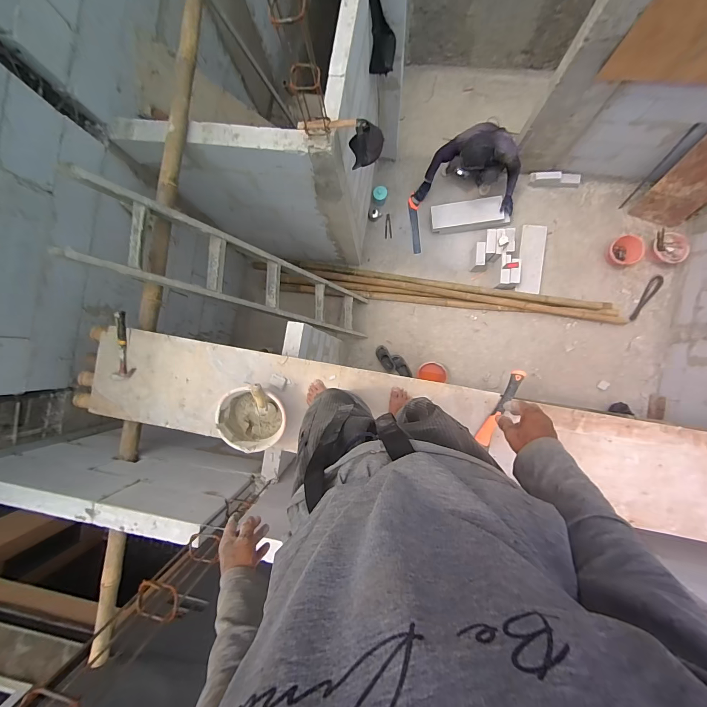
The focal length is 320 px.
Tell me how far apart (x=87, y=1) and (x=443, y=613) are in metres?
2.365

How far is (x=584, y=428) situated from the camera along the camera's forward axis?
3.867 feet

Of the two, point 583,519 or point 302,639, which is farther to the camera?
point 583,519

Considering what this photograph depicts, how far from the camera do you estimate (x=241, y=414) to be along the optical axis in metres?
1.244

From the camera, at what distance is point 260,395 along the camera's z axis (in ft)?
3.651

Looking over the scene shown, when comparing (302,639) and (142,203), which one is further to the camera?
(142,203)

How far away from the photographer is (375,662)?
0.533 feet

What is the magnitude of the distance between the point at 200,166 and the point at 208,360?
115.4 centimetres

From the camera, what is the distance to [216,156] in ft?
5.712

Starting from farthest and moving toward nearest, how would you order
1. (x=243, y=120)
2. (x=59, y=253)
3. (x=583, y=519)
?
(x=243, y=120), (x=59, y=253), (x=583, y=519)

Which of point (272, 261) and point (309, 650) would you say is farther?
point (272, 261)

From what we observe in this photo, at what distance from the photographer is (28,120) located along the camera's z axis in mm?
1196

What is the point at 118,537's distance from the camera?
155.7cm

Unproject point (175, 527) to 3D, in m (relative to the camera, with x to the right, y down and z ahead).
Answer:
(-0.603, 0.591, 1.061)

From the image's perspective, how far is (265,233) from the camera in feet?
8.878

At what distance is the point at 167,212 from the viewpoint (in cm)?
137.6

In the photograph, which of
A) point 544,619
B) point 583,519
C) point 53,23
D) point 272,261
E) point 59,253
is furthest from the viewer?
point 272,261

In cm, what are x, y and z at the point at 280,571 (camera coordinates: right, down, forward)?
(-7.3, 22.0, 31.6)

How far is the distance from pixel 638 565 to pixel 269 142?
1.780 meters

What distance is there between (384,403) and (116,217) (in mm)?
1617

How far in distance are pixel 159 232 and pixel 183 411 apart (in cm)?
81.3

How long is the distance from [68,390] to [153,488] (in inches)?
35.69

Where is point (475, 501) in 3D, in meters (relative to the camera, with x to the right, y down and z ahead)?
(0.116, 0.142, 0.306)
